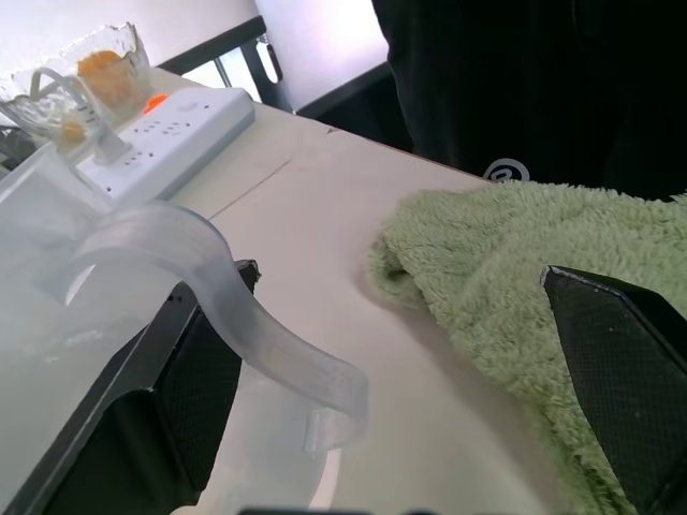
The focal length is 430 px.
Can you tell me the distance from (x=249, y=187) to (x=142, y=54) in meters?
0.310

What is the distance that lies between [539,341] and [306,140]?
0.266 meters

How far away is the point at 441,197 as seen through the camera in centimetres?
18.4

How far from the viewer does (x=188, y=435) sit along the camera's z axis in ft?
0.215

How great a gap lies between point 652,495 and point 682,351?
0.023 metres

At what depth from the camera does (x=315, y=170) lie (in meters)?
0.308

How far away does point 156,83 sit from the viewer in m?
0.536

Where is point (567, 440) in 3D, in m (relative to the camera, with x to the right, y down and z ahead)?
(0.061, 0.049, 0.111)

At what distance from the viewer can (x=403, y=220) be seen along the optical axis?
0.185 m

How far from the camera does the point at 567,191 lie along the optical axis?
152 millimetres

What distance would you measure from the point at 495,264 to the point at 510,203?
0.033 metres

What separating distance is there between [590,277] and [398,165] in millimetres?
205

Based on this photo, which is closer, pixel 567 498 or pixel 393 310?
pixel 567 498

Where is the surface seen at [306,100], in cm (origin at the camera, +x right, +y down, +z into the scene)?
(-7.0, -34.5, 92.9)

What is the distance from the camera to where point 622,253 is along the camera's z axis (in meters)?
0.124

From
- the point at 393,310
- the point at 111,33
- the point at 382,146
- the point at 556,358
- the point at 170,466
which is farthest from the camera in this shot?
the point at 111,33

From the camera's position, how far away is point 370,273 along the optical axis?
195 millimetres

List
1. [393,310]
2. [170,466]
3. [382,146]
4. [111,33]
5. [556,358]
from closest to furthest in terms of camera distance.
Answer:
[170,466] < [556,358] < [393,310] < [382,146] < [111,33]

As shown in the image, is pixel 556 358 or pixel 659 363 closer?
pixel 659 363

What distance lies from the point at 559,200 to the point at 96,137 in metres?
0.340

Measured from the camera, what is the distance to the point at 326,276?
0.222 meters

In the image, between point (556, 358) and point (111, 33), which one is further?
point (111, 33)

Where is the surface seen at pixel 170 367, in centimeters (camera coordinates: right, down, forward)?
(-2.5, 1.6, 6.1)
